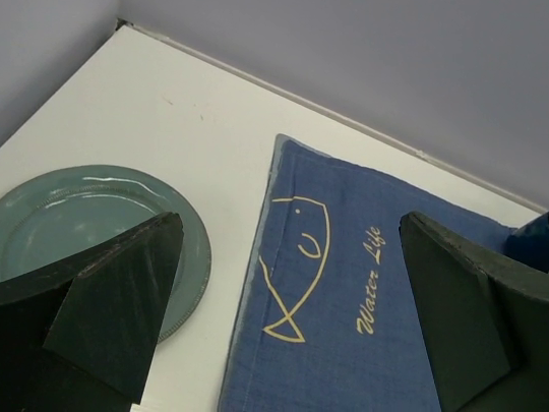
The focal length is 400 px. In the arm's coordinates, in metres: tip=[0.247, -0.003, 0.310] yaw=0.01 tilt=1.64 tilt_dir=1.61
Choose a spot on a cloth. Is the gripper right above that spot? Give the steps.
Cloth: at (327, 338)
Going straight down, the gripper lands at: (164, 402)
Error right in the picture ≈ 0.164 m
Error up in the picture ≈ 0.082 m
Picture right, in the arm's axes = (cos(yaw), sin(yaw)) = (cos(0.01), sin(0.01)) = (1.000, 0.010)
Picture up, in the arm's axes = (-sin(yaw), cos(yaw)) = (-0.010, 1.000)
Move = error right × picture right + error up × picture up = 0.164 × (1.000, 0.010) + 0.082 × (-0.010, 1.000) = (0.163, 0.084) m
Target = tip + move = (0.247, -0.003) + (0.163, 0.084) = (0.410, 0.081) m
Length of the move = √(0.163² + 0.084²) = 0.183 m
Lined up (within 0.02 m)? 0.183 ≥ 0.02, so no
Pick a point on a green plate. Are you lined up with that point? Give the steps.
Green plate: at (65, 211)
Going straight down, the gripper lands at: (164, 402)
Error right in the picture ≈ -0.142 m
Error up in the picture ≈ 0.166 m
Picture right, in the arm's axes = (cos(yaw), sin(yaw)) = (cos(0.01), sin(0.01)) = (1.000, 0.010)
Picture up, in the arm's axes = (-sin(yaw), cos(yaw)) = (-0.010, 1.000)
Move = error right × picture right + error up × picture up = -0.142 × (1.000, 0.010) + 0.166 × (-0.010, 1.000) = (-0.144, 0.165) m
Target = tip + move = (0.247, -0.003) + (-0.144, 0.165) = (0.103, 0.162) m
Length of the move = √((-0.144)² + 0.165²) = 0.219 m
Lined up (within 0.02 m)? 0.219 ≥ 0.02, so no
